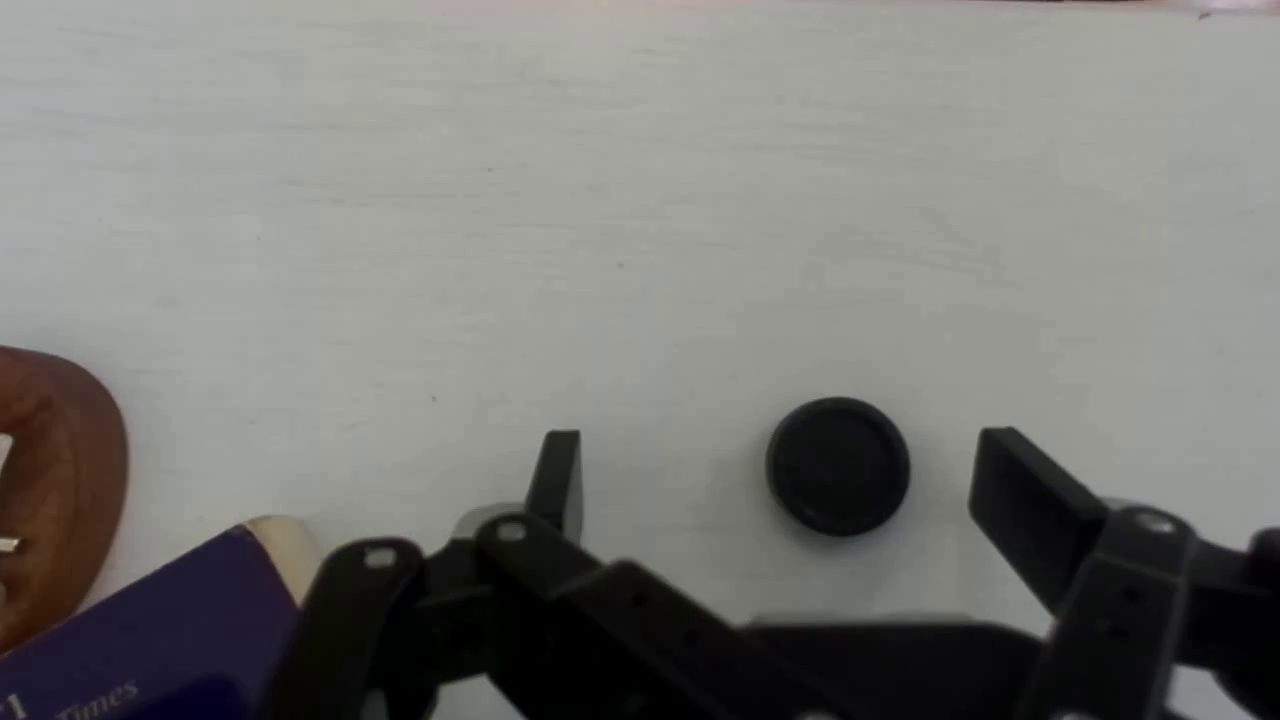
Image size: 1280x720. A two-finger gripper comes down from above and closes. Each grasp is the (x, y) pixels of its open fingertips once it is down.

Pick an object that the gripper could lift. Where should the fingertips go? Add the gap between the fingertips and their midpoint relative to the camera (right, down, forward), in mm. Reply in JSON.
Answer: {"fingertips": [[833, 580], [834, 350]], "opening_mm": 53, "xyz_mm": [44, 23, 169]}

